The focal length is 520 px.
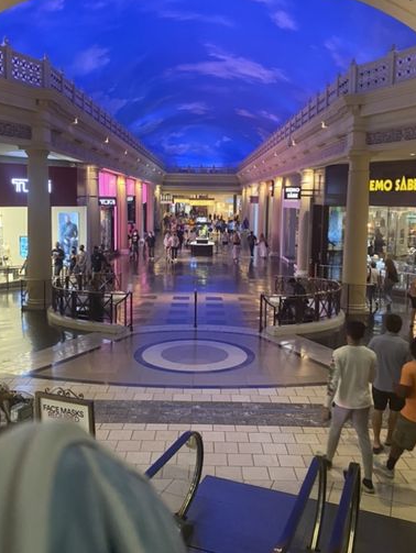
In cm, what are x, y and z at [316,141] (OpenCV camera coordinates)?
(391, -488, 1870)

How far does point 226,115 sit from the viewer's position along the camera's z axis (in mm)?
49229

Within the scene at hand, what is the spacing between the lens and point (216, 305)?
640 inches

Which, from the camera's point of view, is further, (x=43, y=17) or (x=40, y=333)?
(x=43, y=17)

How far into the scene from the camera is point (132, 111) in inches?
1589

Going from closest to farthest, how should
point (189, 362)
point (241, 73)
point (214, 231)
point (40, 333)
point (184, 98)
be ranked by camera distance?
point (189, 362) → point (40, 333) → point (241, 73) → point (184, 98) → point (214, 231)

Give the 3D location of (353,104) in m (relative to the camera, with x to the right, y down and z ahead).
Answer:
(3.92, -4.62, 13.93)

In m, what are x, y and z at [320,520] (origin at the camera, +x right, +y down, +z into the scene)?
(0.91, 1.97, 4.34)

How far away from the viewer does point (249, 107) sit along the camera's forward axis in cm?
4202

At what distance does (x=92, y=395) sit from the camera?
8.21 m

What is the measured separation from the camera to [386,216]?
19336mm

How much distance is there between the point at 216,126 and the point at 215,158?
19.9m

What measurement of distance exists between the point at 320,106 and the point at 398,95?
5741 mm

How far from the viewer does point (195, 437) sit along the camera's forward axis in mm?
5066

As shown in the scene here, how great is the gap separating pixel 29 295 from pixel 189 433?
11.4 metres

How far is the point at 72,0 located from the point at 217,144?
48945 mm

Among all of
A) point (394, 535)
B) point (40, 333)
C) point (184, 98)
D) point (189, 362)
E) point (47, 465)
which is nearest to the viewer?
point (47, 465)

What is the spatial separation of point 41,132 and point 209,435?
11016mm

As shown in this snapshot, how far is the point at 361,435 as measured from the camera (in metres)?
5.41

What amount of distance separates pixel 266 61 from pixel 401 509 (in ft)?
93.0

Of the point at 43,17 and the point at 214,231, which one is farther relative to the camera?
the point at 214,231

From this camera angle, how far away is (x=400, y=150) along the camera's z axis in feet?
45.3

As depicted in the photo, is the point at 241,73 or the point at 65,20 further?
the point at 241,73
